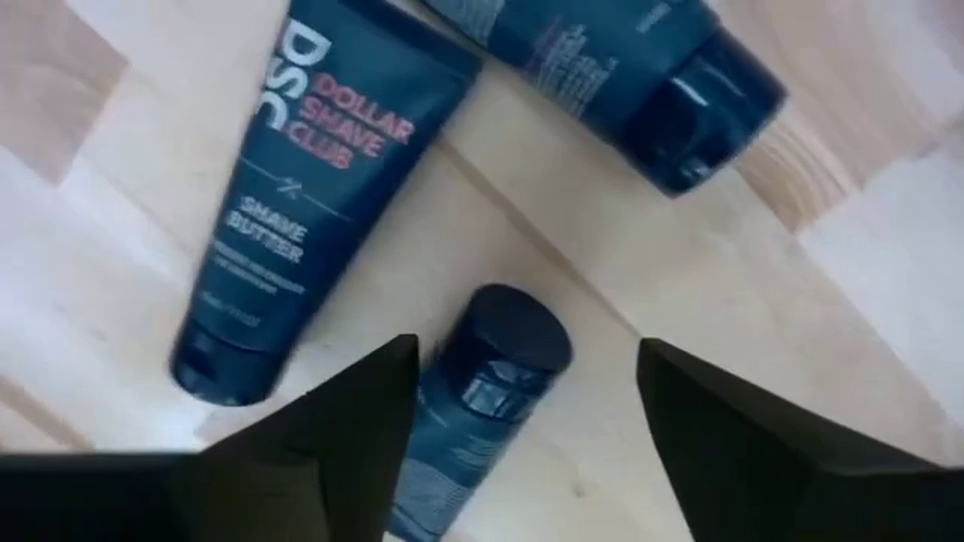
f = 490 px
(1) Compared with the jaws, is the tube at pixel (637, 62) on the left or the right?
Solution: right
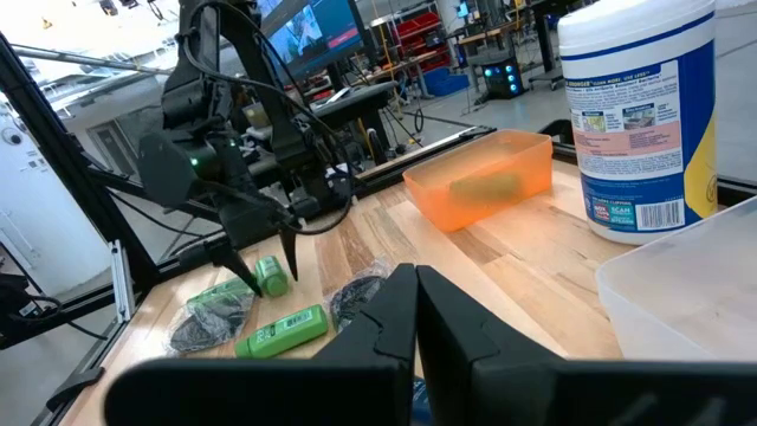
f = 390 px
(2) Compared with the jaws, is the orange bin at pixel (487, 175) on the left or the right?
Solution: right
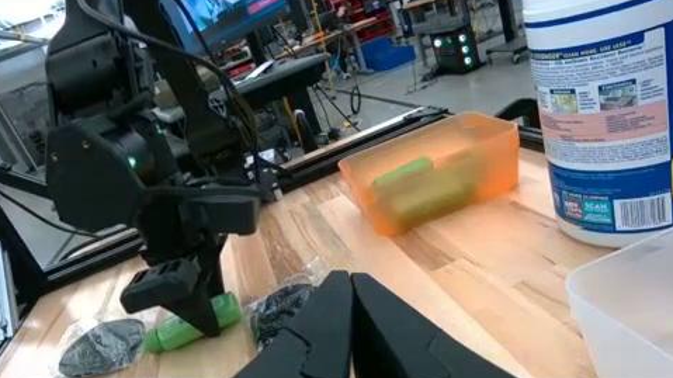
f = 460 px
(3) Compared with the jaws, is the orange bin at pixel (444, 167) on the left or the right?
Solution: right
